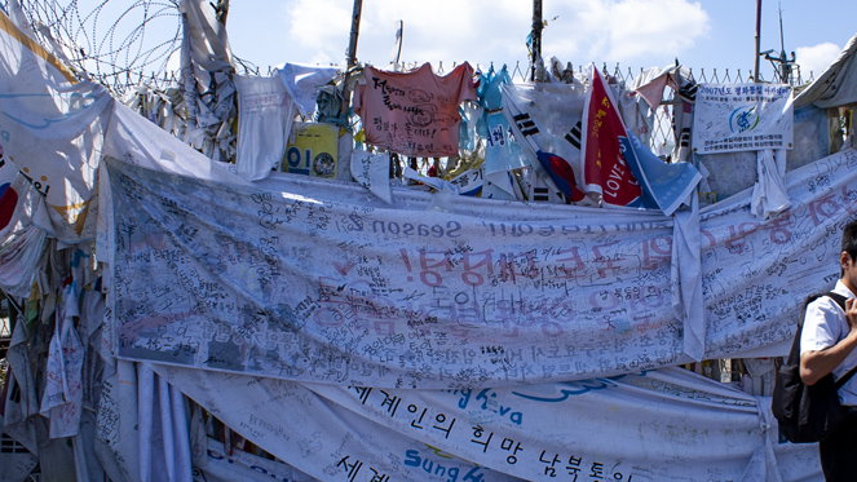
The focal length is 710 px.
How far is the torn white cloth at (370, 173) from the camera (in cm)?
427.7
